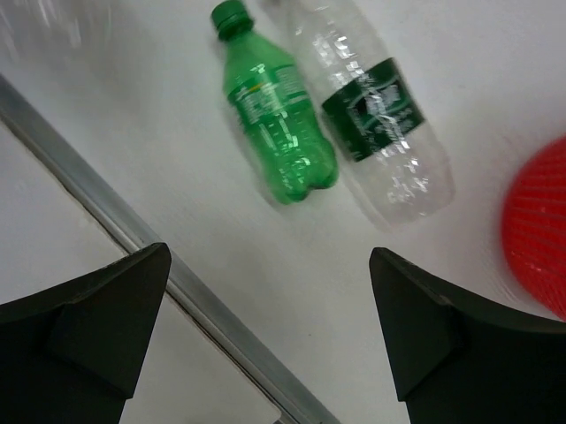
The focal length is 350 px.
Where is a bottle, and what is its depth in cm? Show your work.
Location: (263, 87)
Edges: (238, 113), (302, 83)
Span in the image = √((302 - 238)² + (113 - 83)²) = 71 px
True span ≈ 5.4 cm
Distance from the camera = focal length · true span / span in the image = 350 · 5.4 / 71 = 26.6 cm
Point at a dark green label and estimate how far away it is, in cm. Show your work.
Location: (374, 110)
Edges: (338, 131), (408, 90)
Span in the image = √((408 - 338)² + (131 - 90)²) = 81 px
True span ≈ 5.7 cm
Distance from the camera = focal length · true span / span in the image = 350 · 5.7 / 81 = 24.6 cm
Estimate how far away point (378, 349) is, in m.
0.339
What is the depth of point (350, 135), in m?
0.262
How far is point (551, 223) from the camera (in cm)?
25.0
